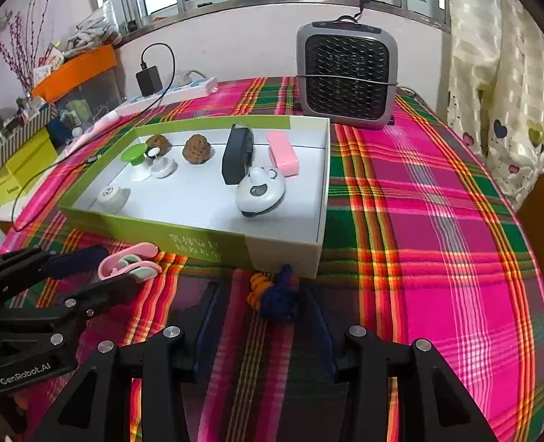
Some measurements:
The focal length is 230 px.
From the camera's viewpoint, is the surface at column 216, row 112 closer in than the surface at column 146, row 332?
Answer: no
From the camera's viewpoint, is the surface at column 288, row 400 closer in than the surface at column 87, row 206?
Answer: yes
From the camera's viewpoint, is the surface at column 82, row 127 closer in than the surface at column 210, row 136?
Answer: no
distance from camera to the surface at column 102, row 269?
Answer: ~125 millimeters
Next, the distance between the surface at column 87, row 206 and the surface at column 102, row 269.
Answer: ~114 millimeters
The surface at column 146, row 332 from the surface at column 288, row 400, distance?
Answer: ~91 millimeters
Let me check the distance from the surface at column 216, row 112 to the surface at column 210, row 136.
Answer: ~108 millimeters
